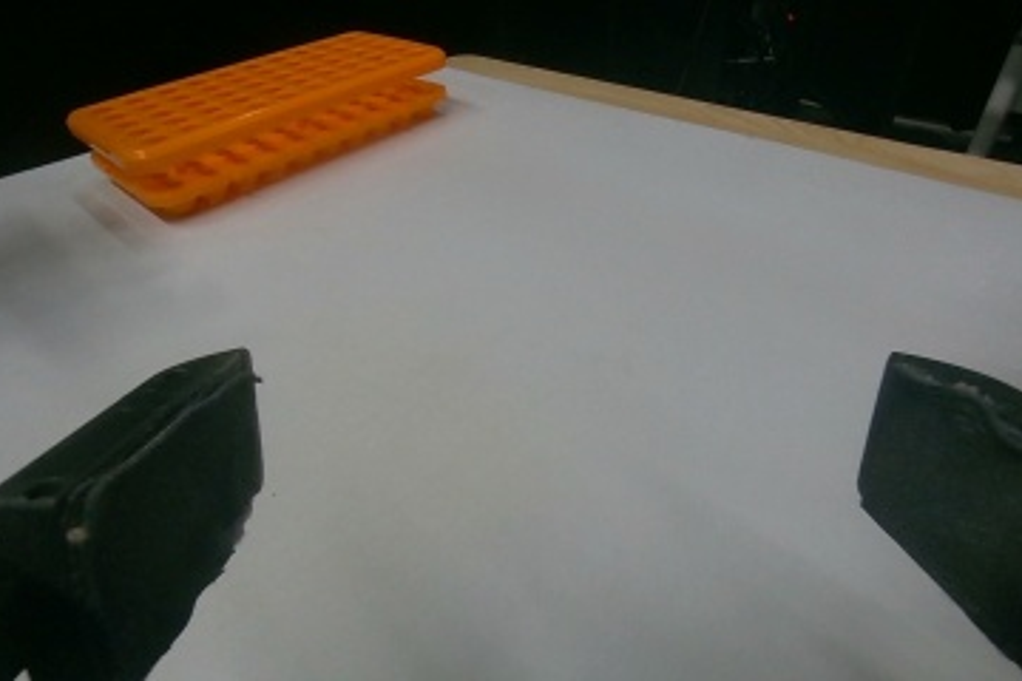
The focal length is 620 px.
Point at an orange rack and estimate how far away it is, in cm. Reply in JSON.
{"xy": [205, 134], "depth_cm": 37.0}
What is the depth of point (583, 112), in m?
0.474
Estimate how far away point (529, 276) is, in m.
0.305
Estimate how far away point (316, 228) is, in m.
0.360
